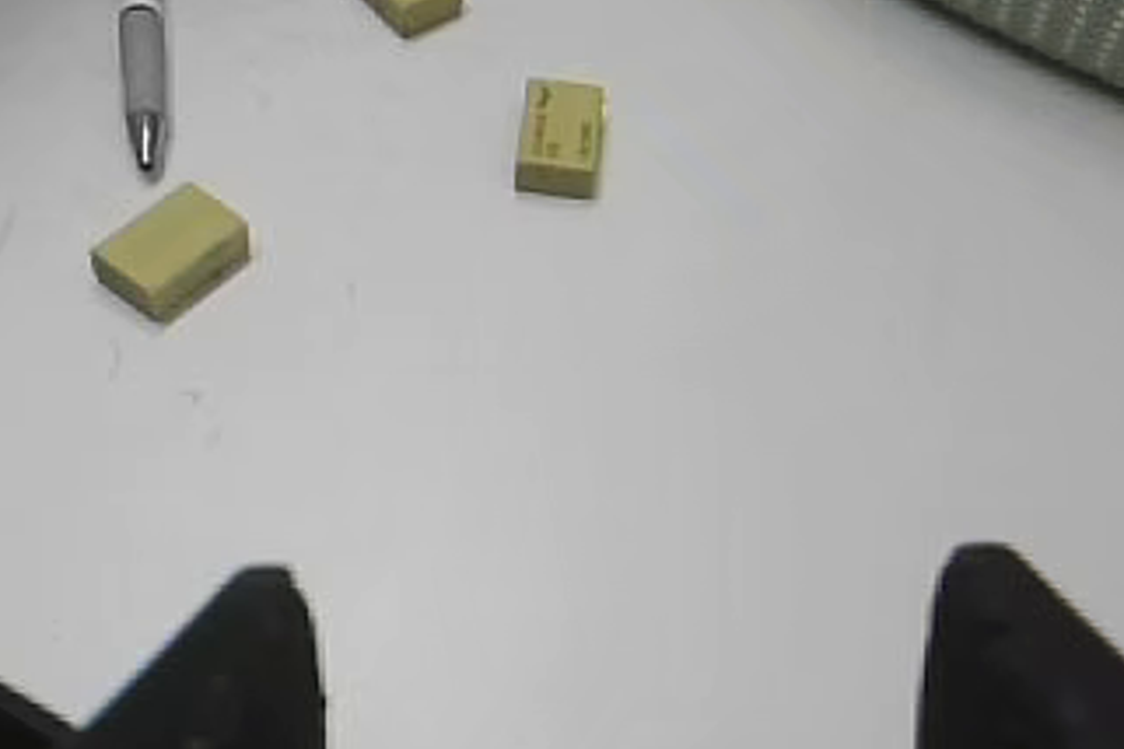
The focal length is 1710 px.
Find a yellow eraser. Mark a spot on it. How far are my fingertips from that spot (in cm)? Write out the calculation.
Where the fingertips would meet: at (632, 690), depth: about 12.1 cm
Yellow eraser: at (187, 239), depth: about 41.6 cm
Forward = object depth - fingertip depth = 41.6 - 12.1 = 29.5 cm
Right of the fingertips: about -11.0 cm
Down from the fingertips: about -4.7 cm
Straight-line distance = sqrt(forward^2 + right^2 + down^2) = sqrt(29.5^2 + (-11.0)^2 + (-4.7)^2) = 31.8 cm
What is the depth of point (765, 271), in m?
0.444
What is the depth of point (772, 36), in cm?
50.0
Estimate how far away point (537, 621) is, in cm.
37.5
